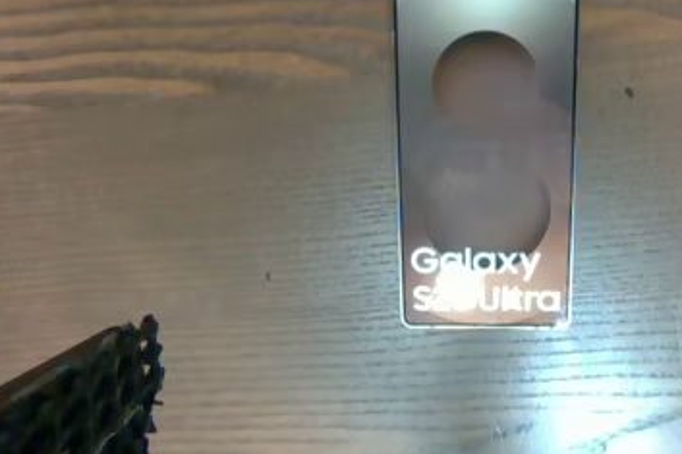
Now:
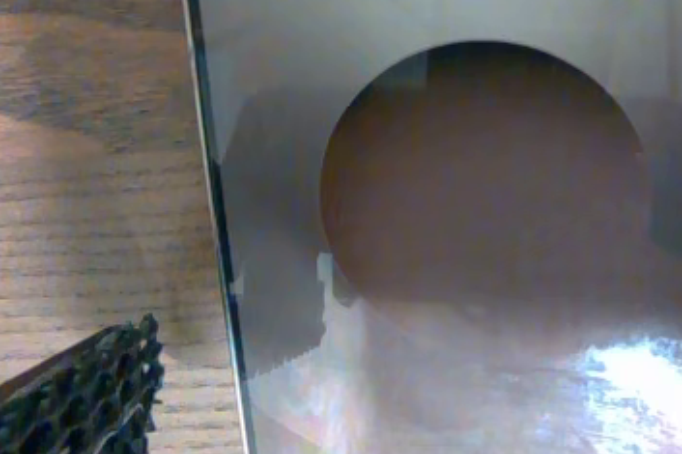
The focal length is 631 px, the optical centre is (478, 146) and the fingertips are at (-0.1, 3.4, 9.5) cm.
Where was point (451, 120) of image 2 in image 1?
[475, 58]
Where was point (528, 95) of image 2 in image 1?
[500, 47]
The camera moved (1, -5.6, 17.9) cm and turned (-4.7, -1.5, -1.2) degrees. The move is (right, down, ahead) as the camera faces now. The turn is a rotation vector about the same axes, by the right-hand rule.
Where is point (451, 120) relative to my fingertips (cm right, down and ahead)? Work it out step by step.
In image 1: (475, 58)
Lens distortion: small
Without the rotation = (475, 58) rotated by (4.7, 1.5, 1.2) degrees = (494, 5)
Parallax in y = 5 - 120 = -115 px
Pixels from centre = 5 - 146 = -141 px
Depth = (focal length * move down - pixels from centre * move ahead) / parallax = (631 * (-5.6) - (-141) * 17.9) / (-115) = (-3533.6 - (-2523.9)) / (-115) = -1009.7 / (-115) = 8.8 cm
Right of the camera = (x - centre x) * depth / focal length = (451 - 478) * 8.8 / 631 = -0.4 cm
Down from the camera = (y - centre y) * depth / focal length = (120 - 146) * 8.8 / 631 = -0.4 cm
Offset = (right, down, depth) - fingertips = (-0.4, -0.4, 8.8) - (-0.1, 3.4, 9.5) = (-0.3, -3.8, -0.7) cm
Would the fingertips close on that exact spot? no
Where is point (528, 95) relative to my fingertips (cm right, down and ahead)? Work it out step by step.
In image 1: (500, 47)
Lens distortion: small
Without the rotation = (500, 47) rotated by (4.7, 1.5, 1.2) degrees = (520, -6)
Parallax in y = -6 - 95 = -101 px
Pixels from centre = -6 - 146 = -152 px
Depth = (focal length * move down - pixels from centre * move ahead) / parallax = (631 * (-5.6) - (-152) * 17.9) / (-101) = (-3533.6 - (-2720.8)) / (-101) = -812.8 / (-101) = 8.0 cm
Right of the camera = (x - centre x) * depth / focal length = (528 - 478) * 8.0 / 631 = 0.6 cm
Down from the camera = (y - centre y) * depth / focal length = (95 - 146) * 8.0 / 631 = -0.6 cm
Offset = (right, down, depth) - fingertips = (0.6, -0.6, 8.0) - (-0.1, 3.4, 9.5) = (0.7, -4.0, -1.5) cm
Would the fingertips close on that exact spot? no
